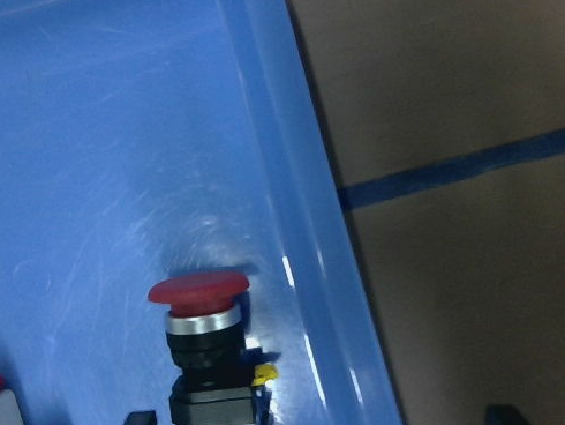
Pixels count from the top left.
- Next, the distance between the spot at pixel 477,244 and the spot at pixel 286,177. Report lengths in cm.
- 8.3 cm
- Report the depth value at the spot at pixel 80,367. Report lengths in cm.
- 22.0 cm
- Checking: how far is the spot at pixel 91,184 from my camera right now in cm?
- 22.1 cm
- Depth of the spot at pixel 76,112 from the viewer in cm?
- 22.1 cm
- From where this photo was taken, how far away is the spot at pixel 559,68 in cm?
- 21.7 cm
- Work out how far the spot at pixel 80,367 is from the spot at pixel 76,112. Report lengths in cm.
- 10.6 cm
